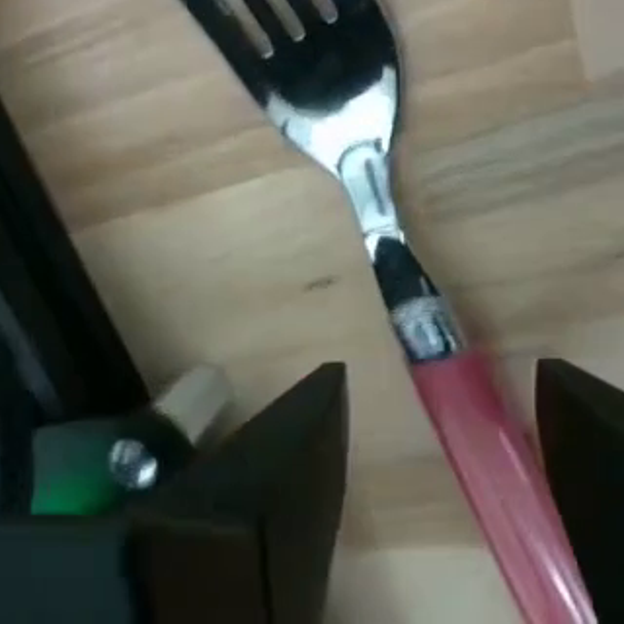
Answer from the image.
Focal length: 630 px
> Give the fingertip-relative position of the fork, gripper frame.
2.0 centimetres to the left, 5.2 centimetres up and 1.2 centimetres forward, gripper frame.
